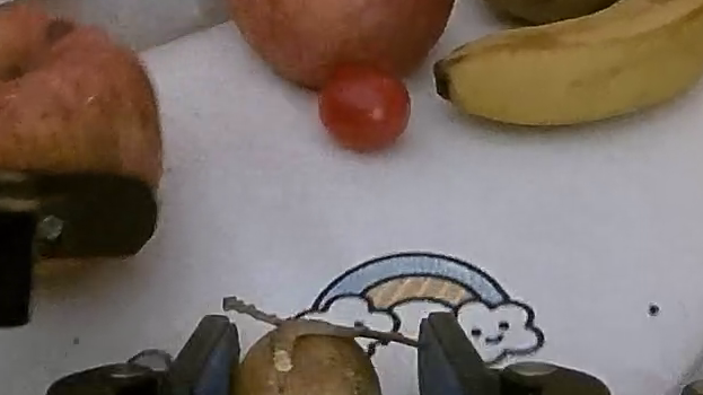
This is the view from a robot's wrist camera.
If a tool sweeps the long banana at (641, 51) rightward in the camera image, does the long banana get closer to the small red tomato at (365, 106)? Format: JSON
Answer: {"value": "no"}
If I tell you to grab whichever is farther left in the image, which do you take, the long banana or the small red tomato at (365, 106)? Format: JSON
Answer: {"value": "the small red tomato"}
